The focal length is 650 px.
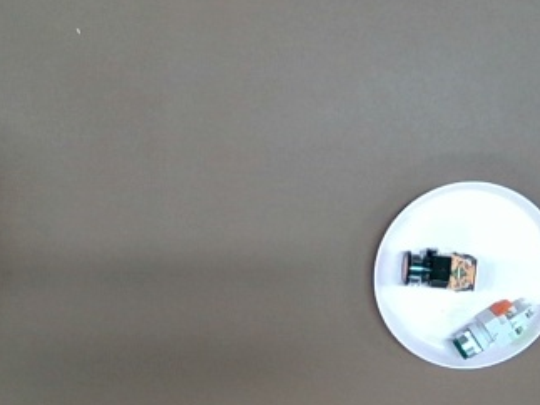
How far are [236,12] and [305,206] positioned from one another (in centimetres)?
19.4

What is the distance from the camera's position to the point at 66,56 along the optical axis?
0.655 meters

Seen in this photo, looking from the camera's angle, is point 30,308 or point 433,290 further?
point 30,308

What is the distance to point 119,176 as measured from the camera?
656 millimetres

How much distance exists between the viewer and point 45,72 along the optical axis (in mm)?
657

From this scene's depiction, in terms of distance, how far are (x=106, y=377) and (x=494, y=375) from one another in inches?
15.82

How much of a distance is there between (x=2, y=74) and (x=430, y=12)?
1.362 ft

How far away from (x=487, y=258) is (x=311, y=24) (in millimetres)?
281

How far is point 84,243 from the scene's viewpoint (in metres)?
0.663

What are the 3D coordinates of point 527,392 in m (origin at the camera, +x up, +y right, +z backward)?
(-0.194, 0.265, -0.632)

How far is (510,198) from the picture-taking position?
0.615 meters

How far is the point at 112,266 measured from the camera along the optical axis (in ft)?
2.172

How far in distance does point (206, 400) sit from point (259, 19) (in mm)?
383

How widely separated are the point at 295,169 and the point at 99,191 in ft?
0.641

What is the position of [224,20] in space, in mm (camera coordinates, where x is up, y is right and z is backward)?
(169, -41, -640)

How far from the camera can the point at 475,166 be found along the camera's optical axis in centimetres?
62.7

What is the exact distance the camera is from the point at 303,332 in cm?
64.9

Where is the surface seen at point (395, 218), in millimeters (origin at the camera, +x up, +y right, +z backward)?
(-16, 124, -635)

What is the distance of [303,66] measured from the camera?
0.636 meters

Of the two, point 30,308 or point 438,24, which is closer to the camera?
point 438,24
